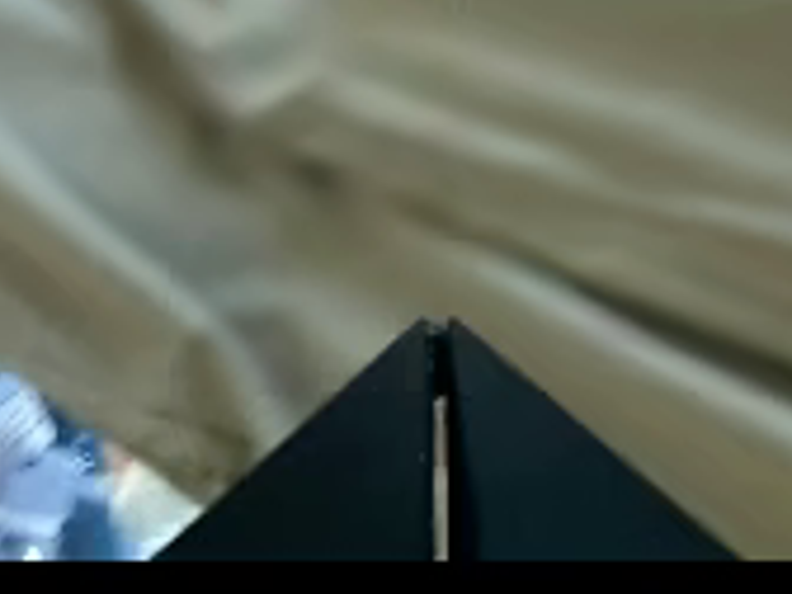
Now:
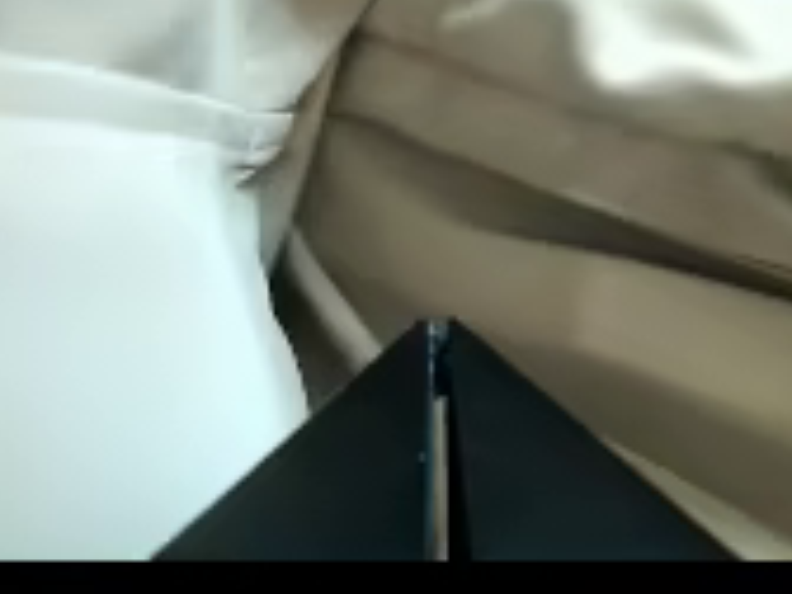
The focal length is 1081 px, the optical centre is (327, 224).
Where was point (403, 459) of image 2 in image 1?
on the gripper
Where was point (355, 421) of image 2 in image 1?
on the gripper
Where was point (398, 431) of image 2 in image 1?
on the gripper
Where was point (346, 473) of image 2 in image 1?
on the gripper
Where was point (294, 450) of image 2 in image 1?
on the gripper
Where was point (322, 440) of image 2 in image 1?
on the gripper
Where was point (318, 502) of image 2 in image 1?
on the gripper
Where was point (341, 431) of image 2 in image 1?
on the gripper
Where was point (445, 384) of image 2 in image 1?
on the gripper
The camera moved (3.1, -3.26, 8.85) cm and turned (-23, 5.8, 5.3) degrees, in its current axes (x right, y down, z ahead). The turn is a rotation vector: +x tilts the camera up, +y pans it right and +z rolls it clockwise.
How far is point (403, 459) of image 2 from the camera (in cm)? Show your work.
Match in image 1: it moves with the camera, so can't triangulate
Estimated depth ≈ 11.9 cm
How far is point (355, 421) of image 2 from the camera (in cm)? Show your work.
Match in image 1: it moves with the camera, so can't triangulate
Estimated depth ≈ 12.7 cm
